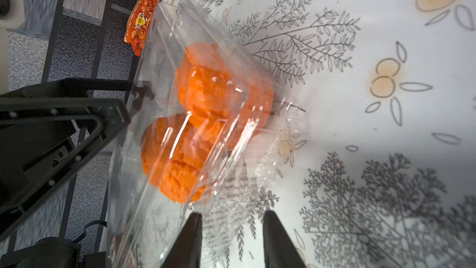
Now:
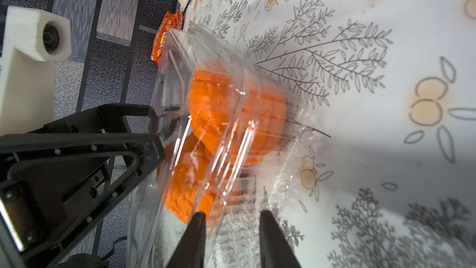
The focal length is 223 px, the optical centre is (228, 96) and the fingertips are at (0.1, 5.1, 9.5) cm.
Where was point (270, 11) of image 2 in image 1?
out of view
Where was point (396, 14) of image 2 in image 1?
[364, 5]
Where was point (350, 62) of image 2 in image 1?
[324, 45]
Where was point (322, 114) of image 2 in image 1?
[299, 91]
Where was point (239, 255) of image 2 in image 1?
[220, 231]
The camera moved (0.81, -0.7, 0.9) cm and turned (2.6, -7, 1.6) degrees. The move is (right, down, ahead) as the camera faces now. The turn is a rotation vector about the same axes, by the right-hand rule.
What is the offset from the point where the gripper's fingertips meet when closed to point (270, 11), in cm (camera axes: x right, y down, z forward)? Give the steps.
Same point in image 1: out of view, so can't triangulate
Depth ≈ 18.0 cm
Right of the camera ≈ 3.4 cm
Down from the camera ≈ -6.5 cm
Offset = (right, down, depth) − fingertips = (3.4, -6.5, 18.0) − (0.1, 5.1, 9.5) = (3.3, -11.6, 8.5) cm
Between the fingers? no
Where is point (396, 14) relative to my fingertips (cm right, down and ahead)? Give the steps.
Same point in image 1: (364, 5)
Lens distortion: small
Without the rotation = (364, 5) rotated by (-2.6, 7, -1.6) degrees = (399, 5)
Disparity in y = 5 − 14 = -9 px, too small to triangulate
Depth ≈ 9.3 cm
Right of the camera ≈ 7.0 cm
Down from the camera ≈ -3.2 cm
Offset = (right, down, depth) − fingertips = (7.0, -3.2, 9.3) − (0.1, 5.1, 9.5) = (6.9, -8.3, -0.2) cm
Between the fingers? no
